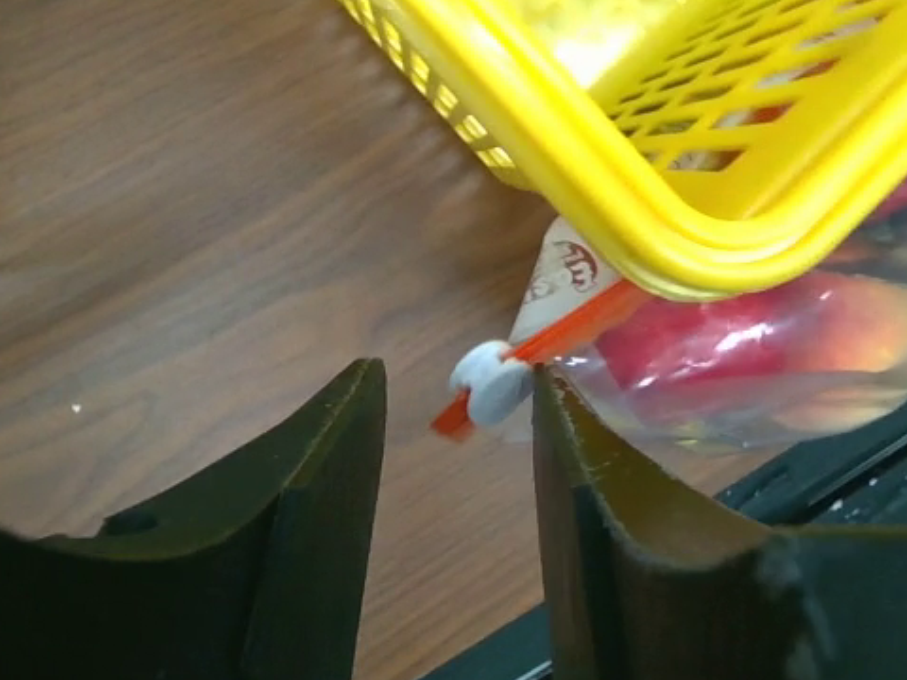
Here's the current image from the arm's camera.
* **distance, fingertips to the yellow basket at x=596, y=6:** 265mm.
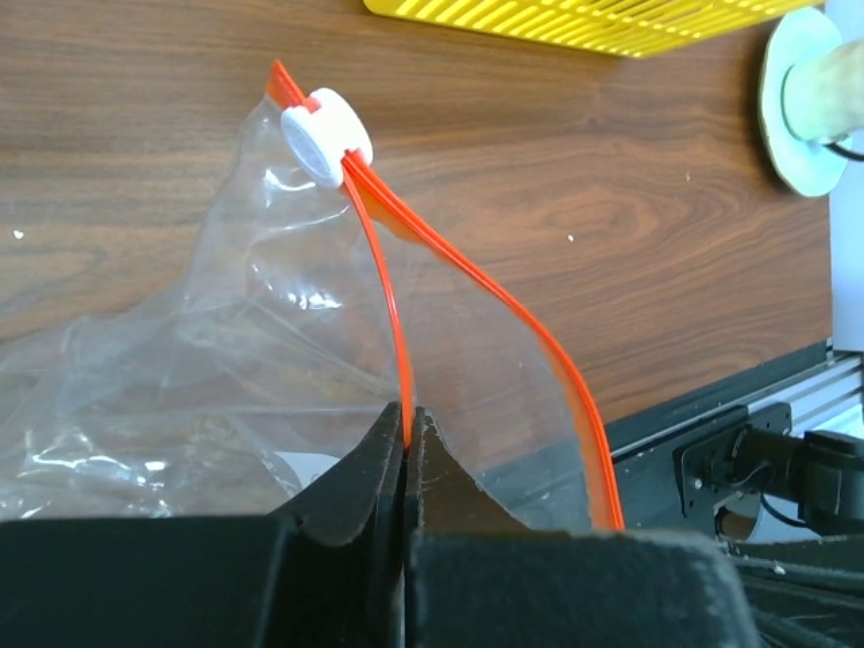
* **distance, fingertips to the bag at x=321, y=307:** 182mm.
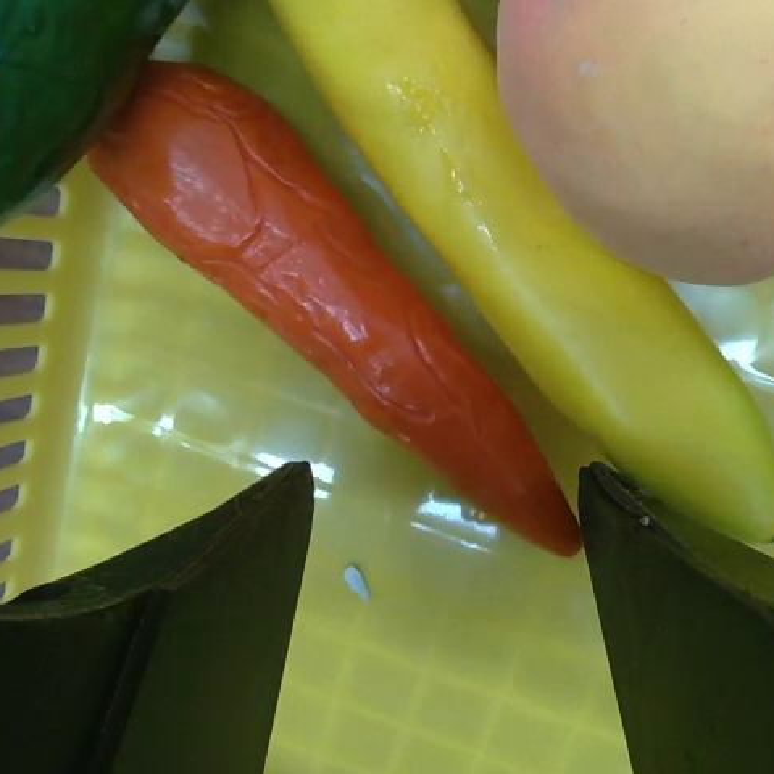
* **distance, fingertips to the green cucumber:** 107mm.
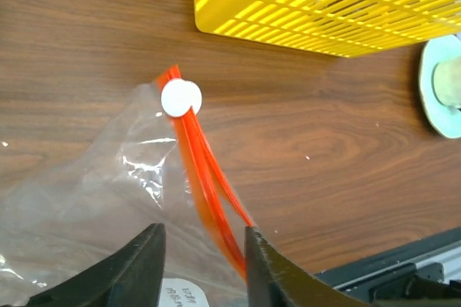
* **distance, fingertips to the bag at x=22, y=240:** 224mm.
